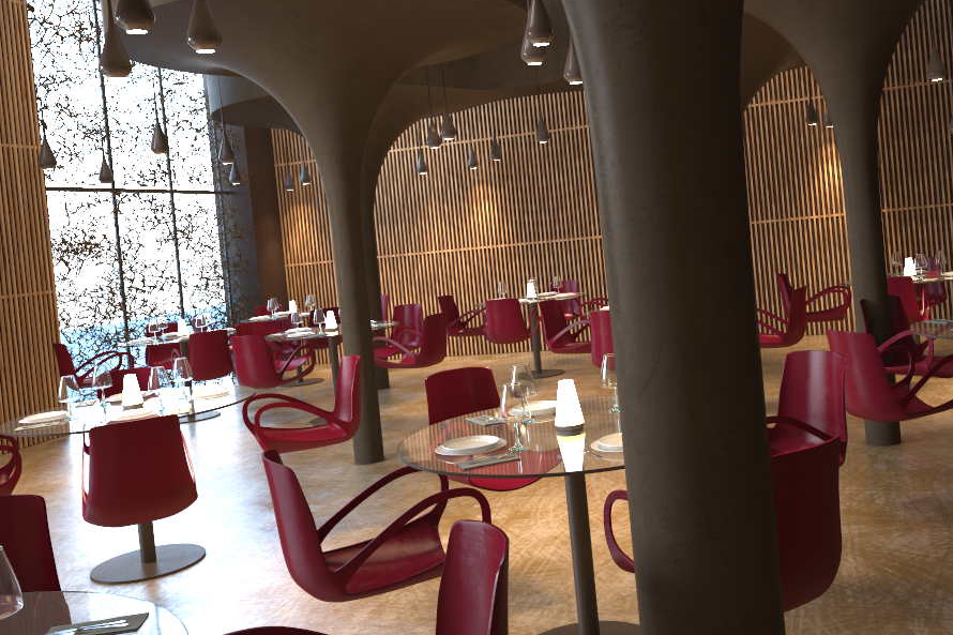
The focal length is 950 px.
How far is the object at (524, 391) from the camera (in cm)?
489.8
